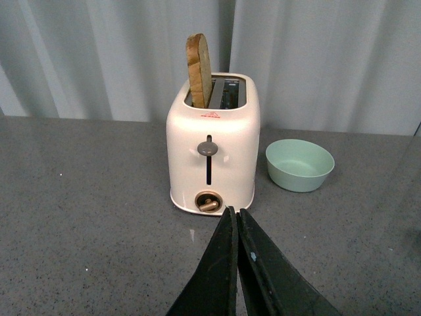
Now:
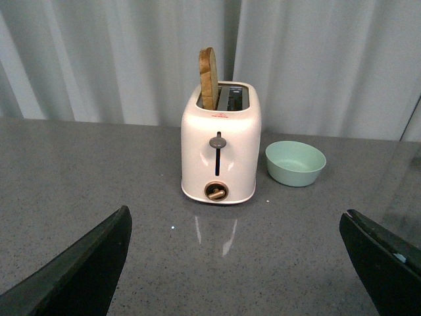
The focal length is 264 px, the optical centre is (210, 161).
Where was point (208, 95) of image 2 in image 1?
[198, 91]
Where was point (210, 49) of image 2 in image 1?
[200, 36]
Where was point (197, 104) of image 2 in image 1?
[185, 101]
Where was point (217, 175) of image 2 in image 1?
[209, 184]
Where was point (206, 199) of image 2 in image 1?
[198, 211]
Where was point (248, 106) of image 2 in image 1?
[244, 102]
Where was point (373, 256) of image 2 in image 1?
on the gripper
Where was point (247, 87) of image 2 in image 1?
[244, 80]
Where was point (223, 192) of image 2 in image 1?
[216, 203]
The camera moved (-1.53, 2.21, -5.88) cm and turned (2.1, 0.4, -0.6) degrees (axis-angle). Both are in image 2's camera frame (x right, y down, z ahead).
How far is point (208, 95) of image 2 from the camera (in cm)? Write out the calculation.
Same point in image 1: (198, 91)
Lens distortion: small
With the camera's turn undone = (198, 91) rotated by (-2.1, -0.4, 0.6) degrees = (197, 101)
Parallax in x = 197 - 208 = -11 px
Pixels from centre = 197 - 210 = -13 px
Depth = (focal length * move right - pixels from centre * move ahead) / parallax = (264 * (-1.53) - (-13) * (-5.88)) / (-11) = (-403.92 - 76.44) / (-11) = -480.36 / (-11) = 43.7 cm
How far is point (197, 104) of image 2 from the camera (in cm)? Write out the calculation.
Same point in image 1: (185, 101)
Lens distortion: small
With the camera's turn undone = (185, 101) rotated by (-2.1, -0.4, 0.6) degrees = (184, 111)
Parallax in x = 184 - 197 = -13 px
Pixels from centre = 184 - 210 = -26 px
Depth = (focal length * move right - pixels from centre * move ahead) / parallax = (264 * (-1.53) - (-26) * (-5.88)) / (-13) = (-403.92 - 152.88) / (-13) = -556.8 / (-13) = 42.8 cm
